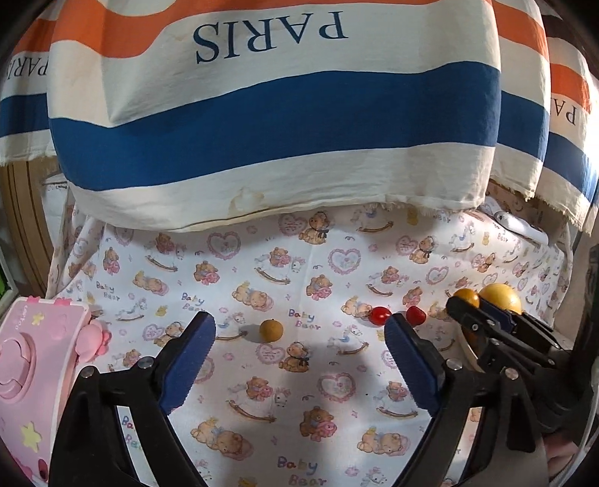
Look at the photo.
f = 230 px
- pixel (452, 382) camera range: 0.055 m
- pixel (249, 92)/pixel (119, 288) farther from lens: Pixel (119, 288)
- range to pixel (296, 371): 0.194 m
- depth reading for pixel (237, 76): 0.142 m
